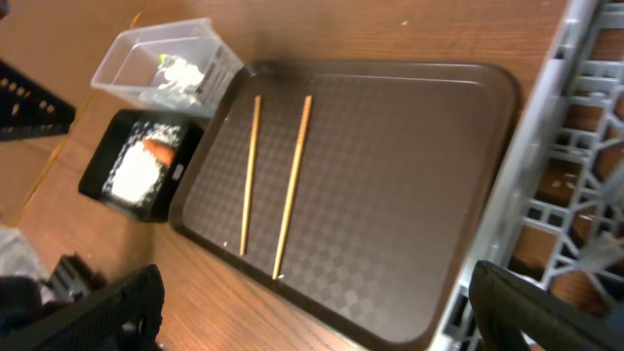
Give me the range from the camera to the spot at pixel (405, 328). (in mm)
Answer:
about 276 millimetres
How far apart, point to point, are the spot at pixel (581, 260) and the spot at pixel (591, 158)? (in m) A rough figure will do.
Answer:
about 0.08 metres
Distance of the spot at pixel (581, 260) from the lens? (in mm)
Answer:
about 225 millimetres
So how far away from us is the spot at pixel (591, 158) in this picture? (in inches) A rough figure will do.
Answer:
about 10 inches
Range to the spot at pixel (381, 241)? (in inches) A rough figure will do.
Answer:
about 12 inches
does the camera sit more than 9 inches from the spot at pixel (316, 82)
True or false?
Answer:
true
